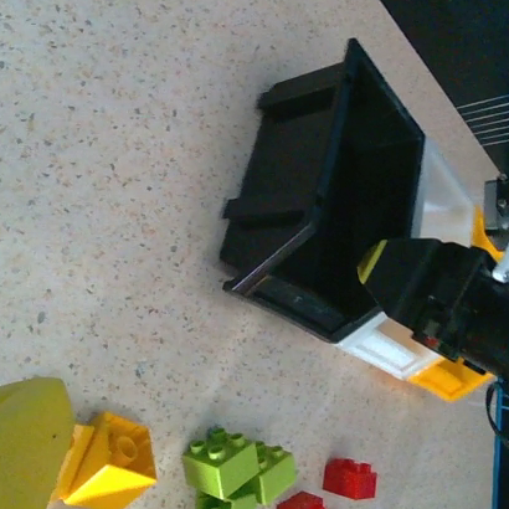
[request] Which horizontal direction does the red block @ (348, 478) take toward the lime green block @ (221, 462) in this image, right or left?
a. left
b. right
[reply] a
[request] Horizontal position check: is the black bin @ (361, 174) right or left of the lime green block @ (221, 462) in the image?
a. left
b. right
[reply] b
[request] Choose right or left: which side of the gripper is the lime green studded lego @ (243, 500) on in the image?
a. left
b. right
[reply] a
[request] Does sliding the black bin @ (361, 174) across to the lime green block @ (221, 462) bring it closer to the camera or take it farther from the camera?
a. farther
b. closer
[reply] b
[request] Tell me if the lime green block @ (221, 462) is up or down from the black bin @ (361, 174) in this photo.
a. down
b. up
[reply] a
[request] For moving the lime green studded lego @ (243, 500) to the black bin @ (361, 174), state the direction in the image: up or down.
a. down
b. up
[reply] b
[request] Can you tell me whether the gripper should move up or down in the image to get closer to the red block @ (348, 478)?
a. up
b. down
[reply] b
